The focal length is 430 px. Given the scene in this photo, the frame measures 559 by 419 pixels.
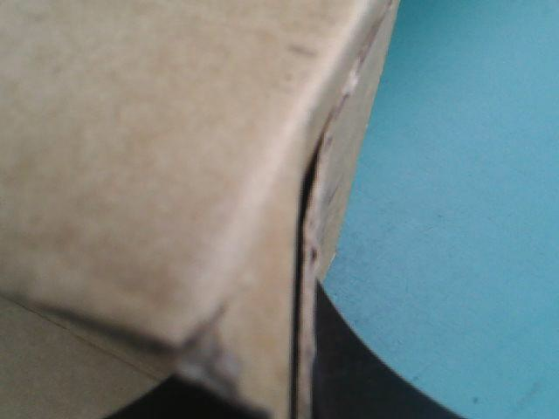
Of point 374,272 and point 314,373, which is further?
point 374,272

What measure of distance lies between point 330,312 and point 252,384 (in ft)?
0.111

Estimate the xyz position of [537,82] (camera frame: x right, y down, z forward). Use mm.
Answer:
(196, -81, 329)

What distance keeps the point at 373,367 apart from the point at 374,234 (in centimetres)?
22.2

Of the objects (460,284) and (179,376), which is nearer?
(179,376)

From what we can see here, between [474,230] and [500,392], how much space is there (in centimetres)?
9.9

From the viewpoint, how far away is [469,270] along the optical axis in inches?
11.15

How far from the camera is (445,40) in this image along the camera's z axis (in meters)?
0.341

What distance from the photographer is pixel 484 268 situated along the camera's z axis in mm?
284

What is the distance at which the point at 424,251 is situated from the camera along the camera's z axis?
0.287 metres

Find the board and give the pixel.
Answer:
(175, 157)

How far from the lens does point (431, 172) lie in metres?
0.305

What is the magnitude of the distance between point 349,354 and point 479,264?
23.8 cm

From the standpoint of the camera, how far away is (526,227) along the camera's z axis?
293 mm

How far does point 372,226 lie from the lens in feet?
0.962

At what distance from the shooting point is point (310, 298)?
97 millimetres

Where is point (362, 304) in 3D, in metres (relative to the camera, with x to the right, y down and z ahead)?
(0.053, 0.074, 0.276)
